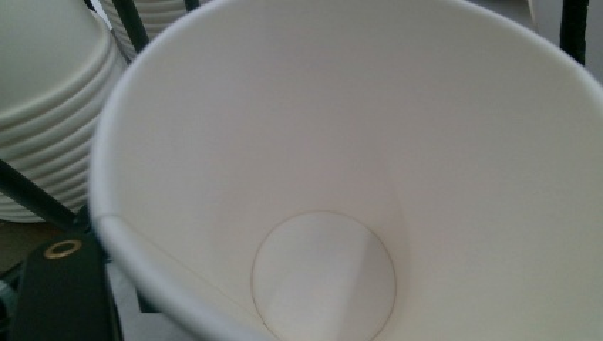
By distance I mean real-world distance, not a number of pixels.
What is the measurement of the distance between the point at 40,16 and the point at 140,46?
0.117 feet

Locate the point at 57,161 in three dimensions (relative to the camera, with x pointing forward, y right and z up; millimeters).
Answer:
(103, -82, 3)

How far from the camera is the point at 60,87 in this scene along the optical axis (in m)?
0.094

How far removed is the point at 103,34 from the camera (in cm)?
10.9

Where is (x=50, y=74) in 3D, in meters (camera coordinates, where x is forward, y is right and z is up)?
(0.091, -0.075, 0.029)

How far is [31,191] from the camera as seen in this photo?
0.300 feet

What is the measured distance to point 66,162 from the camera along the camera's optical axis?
10.5 cm

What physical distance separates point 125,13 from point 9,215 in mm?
88

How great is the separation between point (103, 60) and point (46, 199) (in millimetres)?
50

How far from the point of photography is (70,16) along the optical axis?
0.313ft

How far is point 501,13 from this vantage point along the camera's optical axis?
24.6cm

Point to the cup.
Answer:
[356,176]

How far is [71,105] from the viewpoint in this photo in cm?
9.8

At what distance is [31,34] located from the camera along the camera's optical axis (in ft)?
0.281
